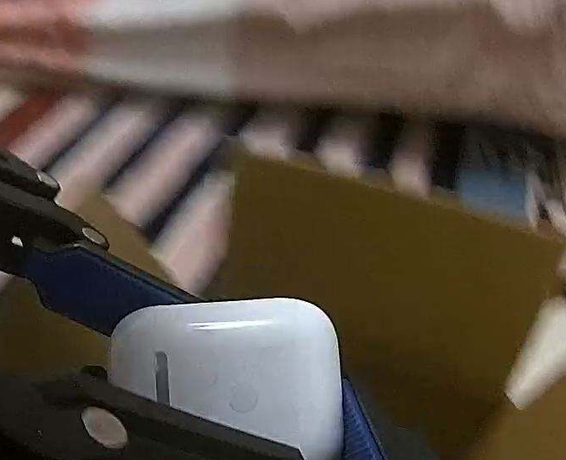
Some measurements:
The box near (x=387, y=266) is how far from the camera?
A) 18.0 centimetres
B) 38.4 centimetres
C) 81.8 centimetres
A

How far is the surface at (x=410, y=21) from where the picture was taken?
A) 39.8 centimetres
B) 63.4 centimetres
A

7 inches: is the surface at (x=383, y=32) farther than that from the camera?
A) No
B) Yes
B

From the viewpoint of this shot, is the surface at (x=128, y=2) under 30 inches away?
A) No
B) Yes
B

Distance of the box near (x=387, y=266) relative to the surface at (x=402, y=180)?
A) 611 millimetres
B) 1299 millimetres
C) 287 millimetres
C

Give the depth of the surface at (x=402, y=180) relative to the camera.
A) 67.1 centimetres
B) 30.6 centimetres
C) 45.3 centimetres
C

